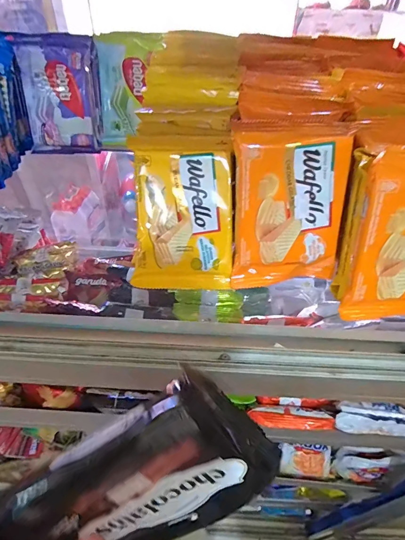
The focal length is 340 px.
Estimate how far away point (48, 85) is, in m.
0.456
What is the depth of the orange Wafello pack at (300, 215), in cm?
29.3
